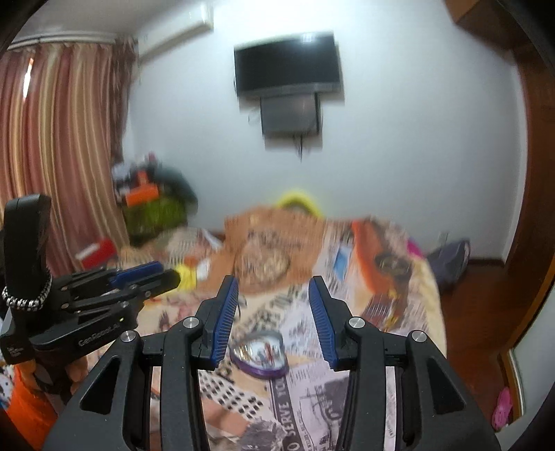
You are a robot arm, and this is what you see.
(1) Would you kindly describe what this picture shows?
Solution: A black two-fingered gripper is held over a bed with patterned covers in a room with pale walls, striped curtains and a screen mounted on the wall.
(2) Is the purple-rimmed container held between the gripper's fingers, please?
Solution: No, it isn't.
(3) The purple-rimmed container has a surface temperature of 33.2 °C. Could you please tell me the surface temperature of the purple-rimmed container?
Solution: Its surface temperature is 33.2 °C.
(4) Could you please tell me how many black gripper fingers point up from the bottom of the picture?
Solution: Two fingers
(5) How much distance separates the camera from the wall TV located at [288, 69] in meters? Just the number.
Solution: 1.137
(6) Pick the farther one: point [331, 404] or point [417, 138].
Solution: point [417, 138]
